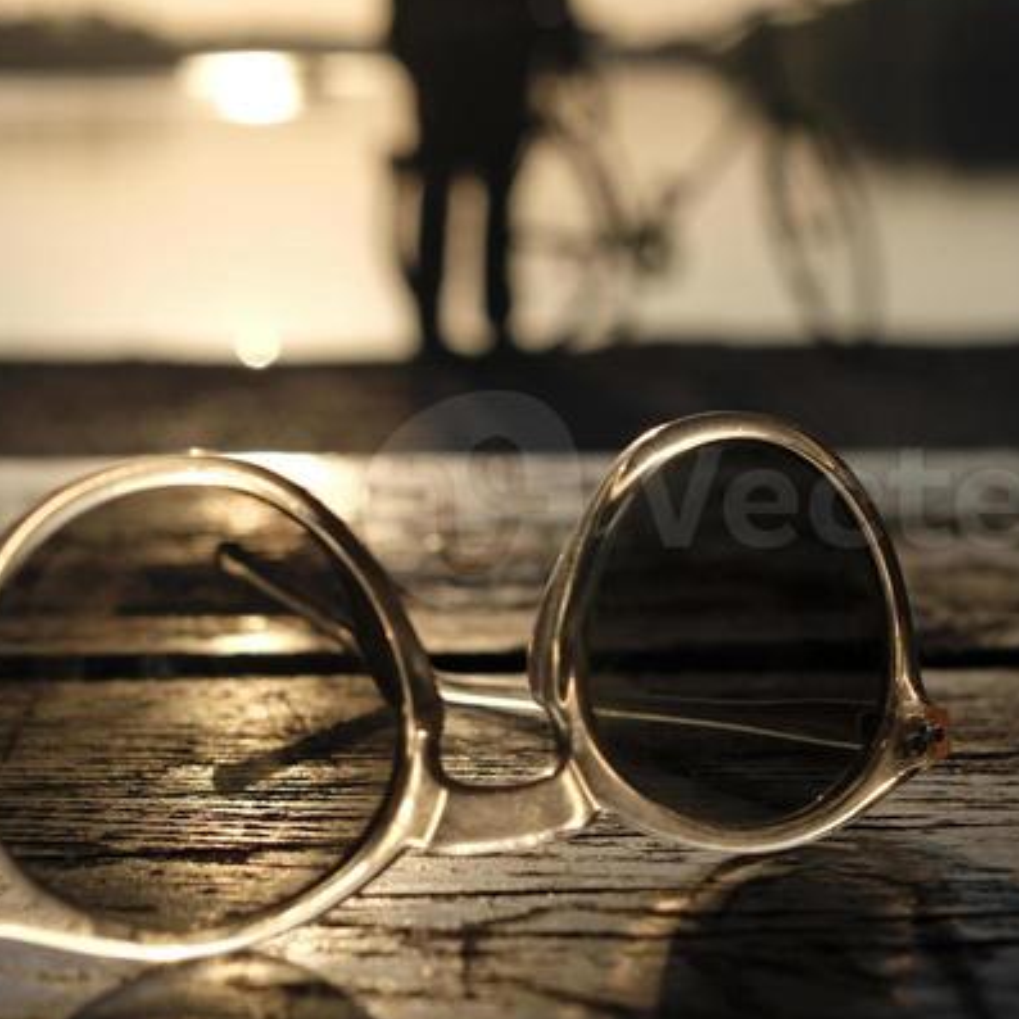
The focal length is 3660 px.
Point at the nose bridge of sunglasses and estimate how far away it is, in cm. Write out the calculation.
Pixel: (514, 794)
Edge pixels: (491, 678), (517, 850)
Span in the image = sqrt((517 - 491)**2 + (850 - 678)**2) = 174 px
True span ~ 1.9 cm
Distance from the camera = focal length * true span / span in the image = 3660 * 1.9 / 174 = 40.0 cm
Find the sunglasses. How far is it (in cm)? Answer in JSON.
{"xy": [316, 694], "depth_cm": 41.7}
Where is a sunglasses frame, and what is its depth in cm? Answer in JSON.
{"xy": [427, 704], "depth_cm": 39.4}
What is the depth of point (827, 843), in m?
0.414
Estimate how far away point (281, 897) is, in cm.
38.0
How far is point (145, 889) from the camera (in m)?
0.382
